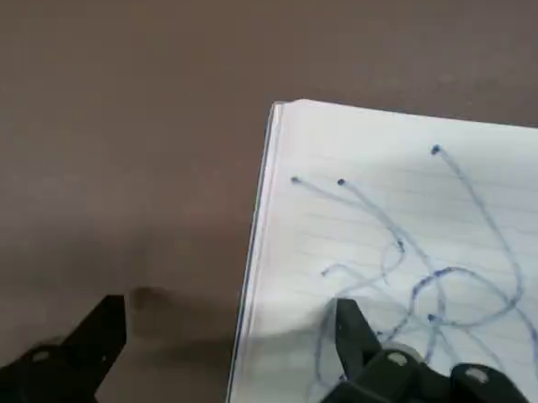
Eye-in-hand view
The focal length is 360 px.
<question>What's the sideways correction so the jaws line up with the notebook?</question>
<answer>7.2 cm right</answer>
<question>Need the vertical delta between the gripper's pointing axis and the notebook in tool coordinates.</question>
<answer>4.0 cm up</answer>
